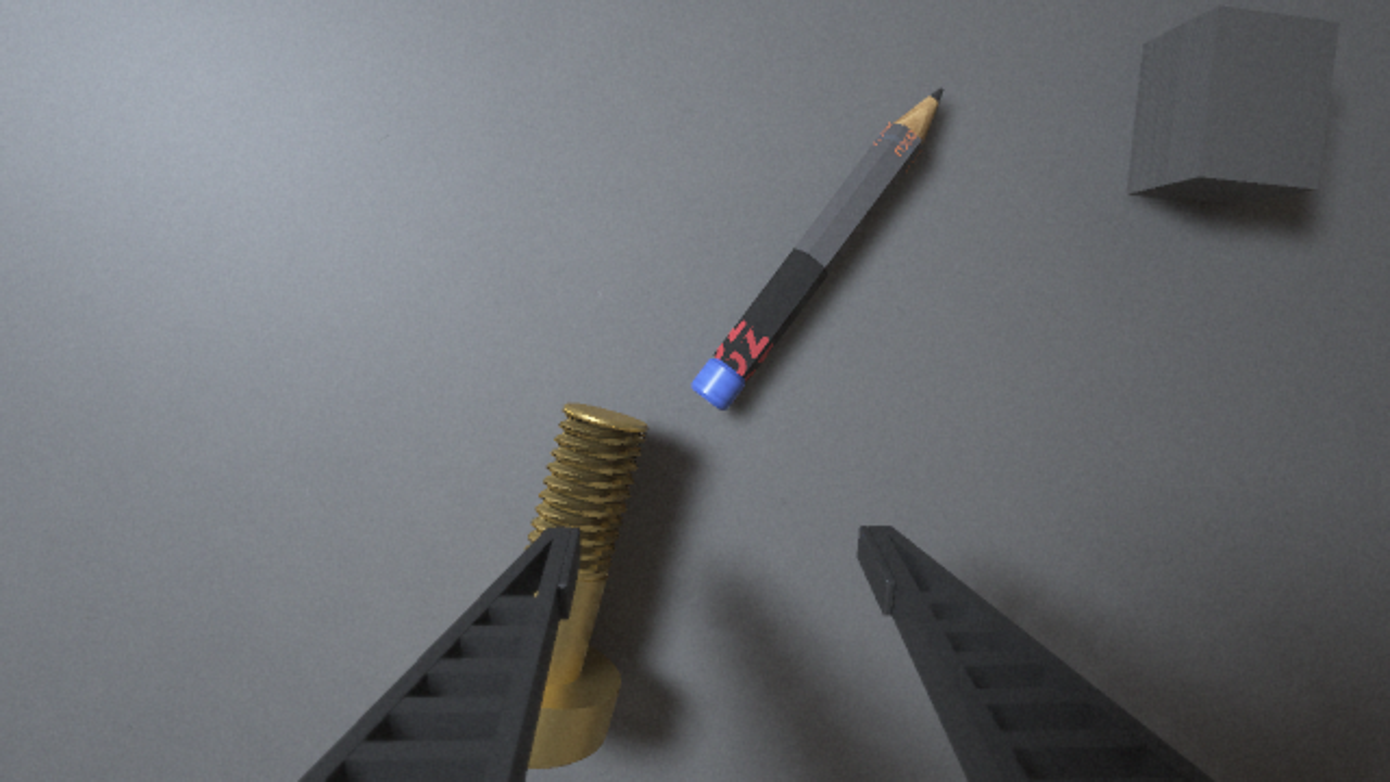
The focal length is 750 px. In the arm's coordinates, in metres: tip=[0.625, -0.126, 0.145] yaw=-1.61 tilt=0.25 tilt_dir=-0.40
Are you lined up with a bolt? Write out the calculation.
Bolt: pixel (596, 509)
Spot straight below the gripper: (687, 484)
Offset right in the picture ≈ -0.023 m
Offset up in the picture ≈ 0.001 m
Picture right, in the arm's axes = (cos(yaw), sin(yaw)) = (cos(-1.61), sin(-1.61)) = (-0.039, -0.999)
Picture up, in the arm's axes = (-sin(yaw), cos(yaw)) = (0.999, -0.039)
Move = offset right * picture right + offset up * picture up = -0.023 * (-0.039, -0.999) + 0.001 * (0.999, -0.039) = (0.002, 0.023) m
Target = tip + move = (0.625, -0.126) + (0.002, 0.023) = (0.627, -0.103) m
Length of the move = sqrt(0.002^2 + 0.023^2) = 0.023 m
Lined up (within 0.02 m)? 0.023 >= 0.02, so no
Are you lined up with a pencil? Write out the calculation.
Pencil: pixel (815, 255)
Spot straight below the gripper: (687, 484)
Offset right in the picture ≈ 0.029 m
Offset up in the picture ≈ 0.056 m
Picture right, in the arm's axes = (cos(yaw), sin(yaw)) = (cos(-1.61), sin(-1.61)) = (-0.039, -0.999)
Picture up, in the arm's axes = (-sin(yaw), cos(yaw)) = (0.999, -0.039)
Move = offset right * picture right + offset up * picture up = 0.029 * (-0.039, -0.999) + 0.056 * (0.999, -0.039) = (0.055, -0.031) m
Target = tip + move = (0.625, -0.126) + (0.055, -0.031) = (0.680, -0.157) m
Length of the move = sqrt(0.055^2 + (-0.031)^2) = 0.063 m
Lined up (within 0.02 m)? 0.063 >= 0.02, so no
